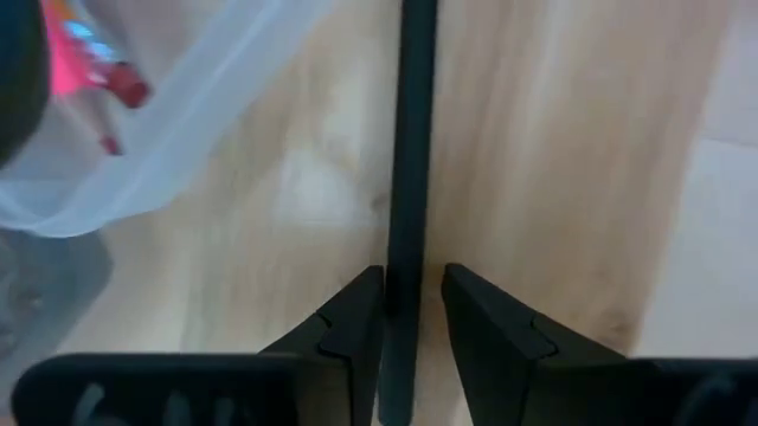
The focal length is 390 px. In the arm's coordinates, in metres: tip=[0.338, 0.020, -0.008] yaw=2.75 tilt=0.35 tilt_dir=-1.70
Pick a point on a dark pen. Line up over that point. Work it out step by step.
Dark pen: at (408, 141)
Spot straight below the gripper: (417, 284)
Gap right in the image ≈ -0.002 m
Gap up in the image ≈ 0.039 m
Image right, in the arm's axes = (cos(yaw), sin(yaw)) = (cos(2.75), sin(2.75)) = (-0.924, 0.382)
Image up, in the arm's axes = (-sin(yaw), cos(yaw)) = (-0.382, -0.924)
Move = gap right · image right + gap up · image up = -0.002 · (-0.924, 0.382) + 0.039 · (-0.382, -0.924) = (-0.013, -0.037) m
Goal = tip + move = (0.338, 0.020) + (-0.013, -0.037) = (0.325, -0.017) m
Length of the move = √((-0.013)² + (-0.037)²) = 0.039 m
Lined up before moving (within 0.02 m)? 0.039 ≥ 0.02, so no
